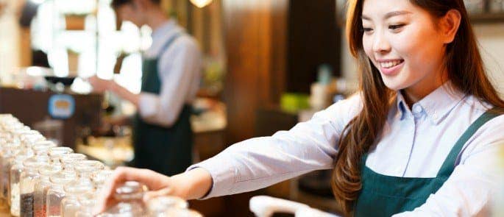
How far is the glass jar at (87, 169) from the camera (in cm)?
143.6
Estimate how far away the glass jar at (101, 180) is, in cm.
136.6
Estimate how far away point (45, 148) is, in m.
1.670
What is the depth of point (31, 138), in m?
1.801
